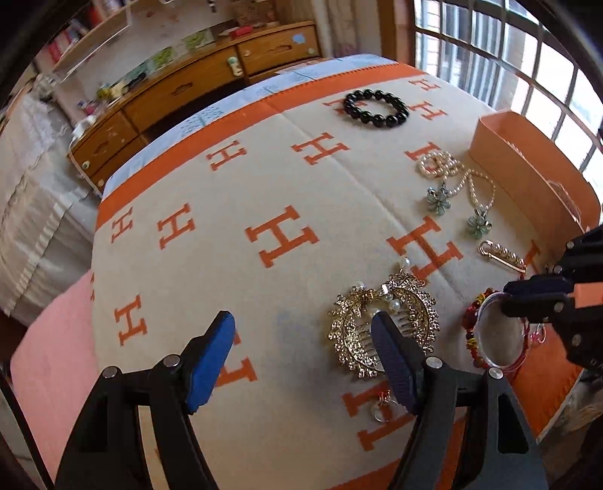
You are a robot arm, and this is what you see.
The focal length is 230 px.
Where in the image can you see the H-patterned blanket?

(226, 264)

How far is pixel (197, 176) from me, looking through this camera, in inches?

10 inches

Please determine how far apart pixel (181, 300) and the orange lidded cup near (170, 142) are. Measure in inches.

no orange lidded cup in view

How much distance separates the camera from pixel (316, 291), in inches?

6 inches

